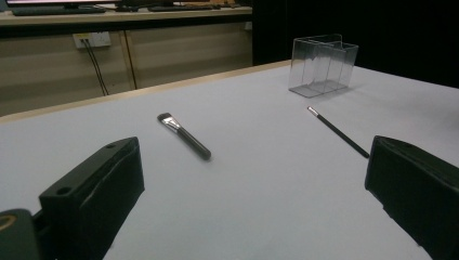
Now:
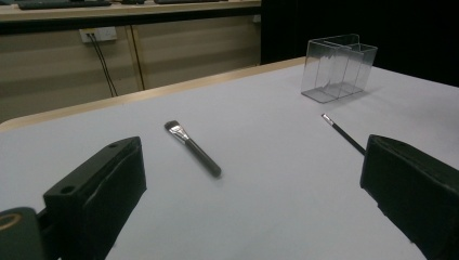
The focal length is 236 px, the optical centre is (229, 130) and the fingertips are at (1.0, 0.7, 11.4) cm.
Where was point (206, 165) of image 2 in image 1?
[196, 149]
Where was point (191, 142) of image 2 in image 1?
[182, 130]
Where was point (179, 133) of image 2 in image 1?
[171, 123]
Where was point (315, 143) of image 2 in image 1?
[301, 132]
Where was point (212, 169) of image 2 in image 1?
[203, 153]
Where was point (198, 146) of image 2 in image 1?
[190, 134]
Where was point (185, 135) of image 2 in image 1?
[177, 125]
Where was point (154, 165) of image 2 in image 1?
[147, 151]
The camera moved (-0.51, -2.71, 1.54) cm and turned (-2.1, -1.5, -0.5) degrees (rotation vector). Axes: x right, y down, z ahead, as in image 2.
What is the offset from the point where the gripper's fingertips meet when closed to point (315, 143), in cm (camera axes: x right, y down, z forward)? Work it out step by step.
Match in image 1: (301, 132)
Lens distortion: small
With the camera's turn undone = (301, 132) rotated by (2.1, 1.5, 0.5) degrees = (308, 124)
Shift in y = 124 - 143 = -19 px
Pixels from centre = 124 - 130 = -6 px
Depth = (focal length * move down - pixels from centre * move ahead) / shift = (236 * (-2.71) - (-6) * 1.54) / (-19) = (-639.56 - (-9.24)) / (-19) = -630.32 / (-19) = 33.2 cm
Right of the camera = (x - centre x) * depth / focal length = (315 - 229) * 33.2 / 236 = 12.1 cm
Down from the camera = (y - centre y) * depth / focal length = (143 - 130) * 33.2 / 236 = 1.8 cm
Offset = (right, down, depth) - fingertips = (12.1, 1.8, 33.2) - (1.0, 0.7, 11.4) = (11.1, 1.1, 21.8) cm
If I closed now, would that point be between the fingertips? no
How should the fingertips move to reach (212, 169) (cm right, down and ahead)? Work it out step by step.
Match in image 1: (203, 153)
Lens distortion: small
With the camera's turn undone = (203, 153) rotated by (2.1, 1.5, 0.5) degrees = (209, 144)
Shift in y = 144 - 169 = -25 px
Pixels from centre = 144 - 130 = 14 px
Depth = (focal length * move down - pixels from centre * move ahead) / shift = (236 * (-2.71) - 14 * 1.54) / (-25) = (-639.56 - 21.56) / (-25) = -661.12 / (-25) = 26.4 cm
Right of the camera = (x - centre x) * depth / focal length = (212 - 229) * 26.4 / 236 = -1.9 cm
Down from the camera = (y - centre y) * depth / focal length = (169 - 130) * 26.4 / 236 = 4.4 cm
Offset = (right, down, depth) - fingertips = (-1.9, 4.4, 26.4) - (1.0, 0.7, 11.4) = (-2.9, 3.7, 15.0) cm
If I closed now, would that point be between the fingertips? no
